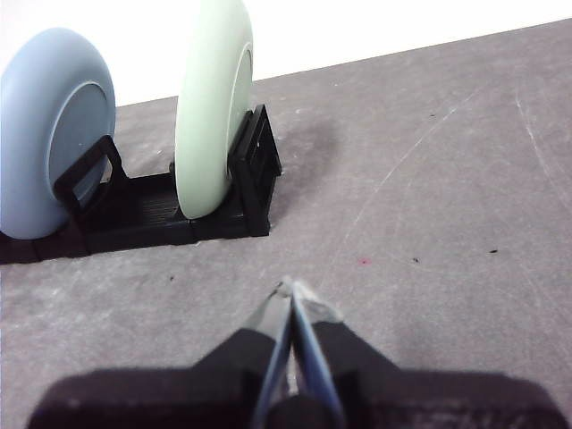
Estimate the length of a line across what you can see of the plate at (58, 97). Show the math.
Physical size: about 17.4 cm
Edges: (57, 29), (57, 228)
Apparent size = 228 - 29 = 199 px
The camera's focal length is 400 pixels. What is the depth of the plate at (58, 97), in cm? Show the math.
Distance = focal length * physical size / apparent size = 400 * 17.4 / 199 = 35.0 cm
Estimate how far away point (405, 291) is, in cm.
27.2
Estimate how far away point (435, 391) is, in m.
0.054
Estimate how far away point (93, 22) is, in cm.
70.9
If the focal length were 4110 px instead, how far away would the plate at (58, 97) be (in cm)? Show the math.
Distance = focal length * physical size / apparent size = 4110 * 17.4 / 199 = 359.4 cm
